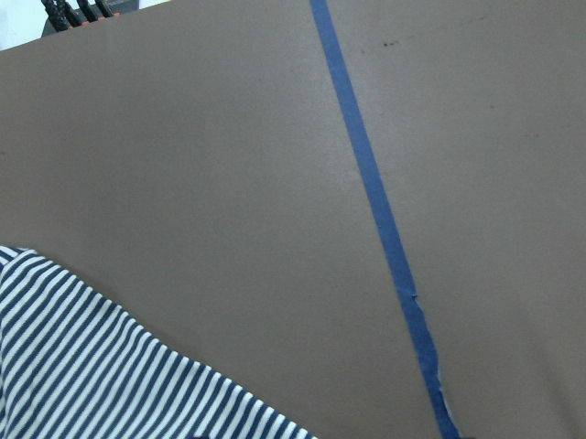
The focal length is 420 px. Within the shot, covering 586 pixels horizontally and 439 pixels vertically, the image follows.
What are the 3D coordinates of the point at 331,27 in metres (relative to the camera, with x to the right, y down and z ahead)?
(0.024, -0.120, 0.266)

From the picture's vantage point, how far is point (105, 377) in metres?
0.220

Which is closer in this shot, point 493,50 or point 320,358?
point 320,358

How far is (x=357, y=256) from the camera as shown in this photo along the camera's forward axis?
226mm

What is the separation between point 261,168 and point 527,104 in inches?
6.12

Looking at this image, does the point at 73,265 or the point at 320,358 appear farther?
the point at 73,265

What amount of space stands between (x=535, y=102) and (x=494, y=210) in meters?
0.069

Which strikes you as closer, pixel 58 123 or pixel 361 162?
pixel 361 162

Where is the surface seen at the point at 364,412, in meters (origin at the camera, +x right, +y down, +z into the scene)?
(0.034, 0.095, 0.206)

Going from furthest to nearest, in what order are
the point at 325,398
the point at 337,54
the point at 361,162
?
the point at 337,54 > the point at 361,162 > the point at 325,398

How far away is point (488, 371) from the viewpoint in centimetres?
20.5

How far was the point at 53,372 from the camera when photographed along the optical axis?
8.63 inches

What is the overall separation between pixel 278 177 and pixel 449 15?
146 mm

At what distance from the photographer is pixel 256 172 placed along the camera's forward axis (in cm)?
24.5

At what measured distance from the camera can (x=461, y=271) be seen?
0.717 ft

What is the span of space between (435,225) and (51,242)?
218 millimetres

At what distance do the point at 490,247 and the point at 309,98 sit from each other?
0.132 metres

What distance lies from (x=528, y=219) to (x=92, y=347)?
240 millimetres

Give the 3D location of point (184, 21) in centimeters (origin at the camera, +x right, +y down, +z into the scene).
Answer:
(-7.2, -13.0, 27.9)

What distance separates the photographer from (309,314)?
0.724 ft

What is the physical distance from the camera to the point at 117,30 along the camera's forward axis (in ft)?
0.925

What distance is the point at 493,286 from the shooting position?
0.215 metres

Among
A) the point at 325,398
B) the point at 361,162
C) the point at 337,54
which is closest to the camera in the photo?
the point at 325,398
